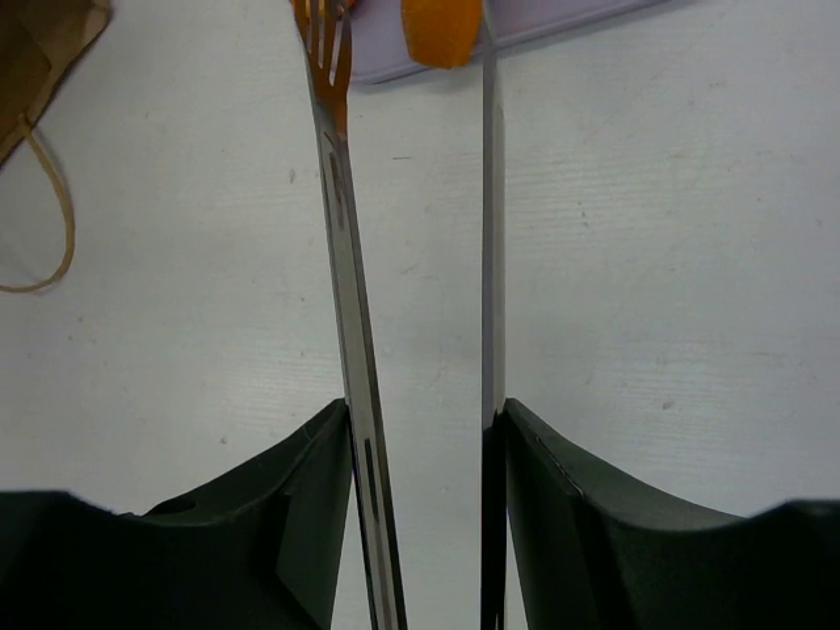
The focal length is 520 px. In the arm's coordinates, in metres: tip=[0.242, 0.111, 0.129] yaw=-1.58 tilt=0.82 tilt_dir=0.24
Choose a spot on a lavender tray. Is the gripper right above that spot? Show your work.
Lavender tray: pixel (381, 53)
Going straight down, the gripper lands at: (487, 337)
Gap right in the picture ≈ -0.055 m
Gap up in the picture ≈ 0.145 m
Picture right, in the arm's axes = (cos(yaw), sin(yaw)) = (cos(-1.58), sin(-1.58)) = (-0.009, -1.000)
Picture up, in the arm's axes = (-sin(yaw), cos(yaw)) = (1.000, -0.009)
Move = gap right × picture right + gap up × picture up = -0.055 × (-0.009, -1.000) + 0.145 × (1.000, -0.009) = (0.145, 0.054) m
Goal = tip + move = (0.242, 0.111) + (0.145, 0.054) = (0.387, 0.165) m
Distance to move = √(0.145² + 0.054²) = 0.155 m
Lined up (within 0.02 m)? 0.155 ≥ 0.02, so no
